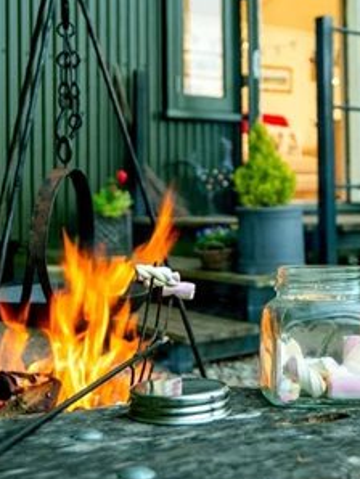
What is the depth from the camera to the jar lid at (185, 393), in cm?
139.6
